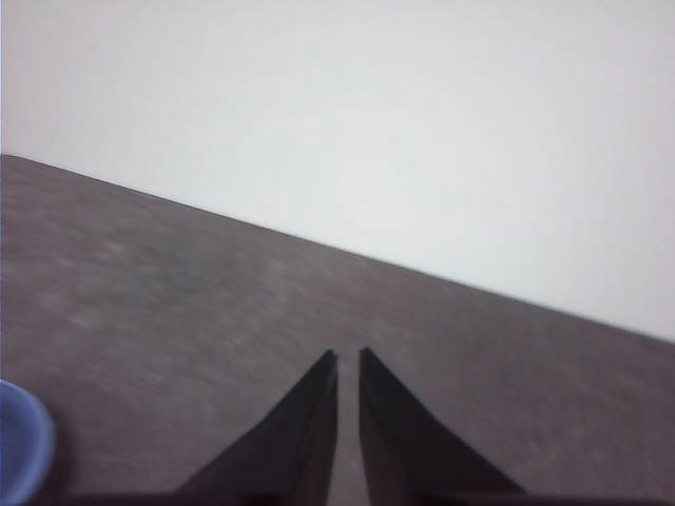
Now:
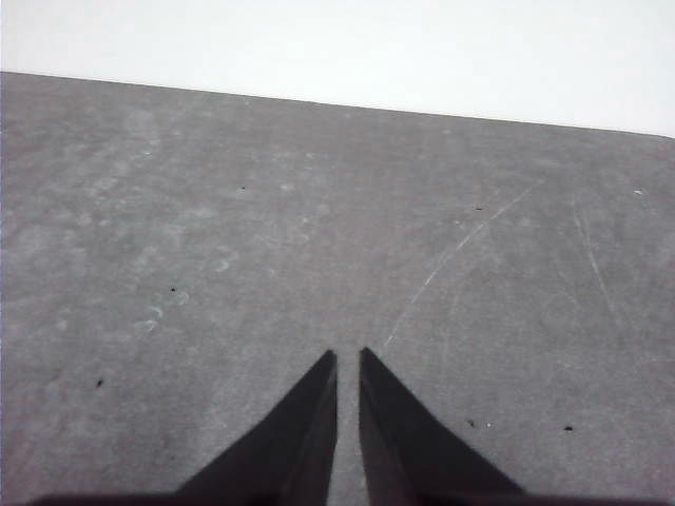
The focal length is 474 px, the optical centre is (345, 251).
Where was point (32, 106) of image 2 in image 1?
[198, 246]
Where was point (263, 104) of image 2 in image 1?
[377, 269]
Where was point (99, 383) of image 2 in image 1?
out of view
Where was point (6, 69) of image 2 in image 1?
[184, 202]
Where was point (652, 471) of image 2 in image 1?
out of view
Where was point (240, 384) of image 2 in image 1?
out of view
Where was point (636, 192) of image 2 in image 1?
out of view
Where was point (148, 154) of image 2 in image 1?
[279, 313]
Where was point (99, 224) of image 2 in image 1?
[234, 384]
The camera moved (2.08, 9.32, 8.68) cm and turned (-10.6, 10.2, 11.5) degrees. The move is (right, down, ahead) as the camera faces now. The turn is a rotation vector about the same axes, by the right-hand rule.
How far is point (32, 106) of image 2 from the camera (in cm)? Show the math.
In image 1: (198, 246)
Lens distortion: small
Corrected for the turn = (198, 246) rotated by (10.6, -10.2, -11.5) degrees = (89, 195)
Parallax in y = 195 - 106 = 89 px
Pixels from centre = 195 - 251 = -56 px
Depth = (focal length * move down - pixels from centre * move ahead) / parallax = (474 * 9.32 - (-56) * 8.68) / 89 = (4417.68 - (-486.08)) / 89 = 4903.76 / 89 = 55.1 cm
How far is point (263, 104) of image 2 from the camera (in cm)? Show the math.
In image 1: (377, 269)
Lens distortion: small
Corrected for the turn = (377, 269) rotated by (10.6, -10.2, -11.5) degrees = (287, 183)
Parallax in y = 183 - 104 = 79 px
Pixels from centre = 183 - 251 = -68 px
Depth = (focal length * move down - pixels from centre * move ahead) / parallax = (474 * 9.32 - (-68) * 8.68) / 79 = (4417.68 - (-590.24)) / 79 = 5007.92 / 79 = 63.4 cm
